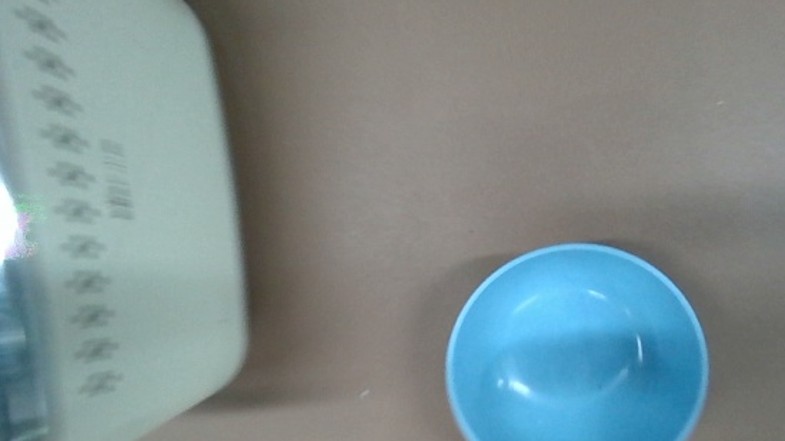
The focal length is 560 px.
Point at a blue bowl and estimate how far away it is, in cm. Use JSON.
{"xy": [578, 347], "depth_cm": 32.9}
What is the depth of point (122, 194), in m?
0.231
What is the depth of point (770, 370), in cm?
33.5
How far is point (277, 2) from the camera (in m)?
0.325
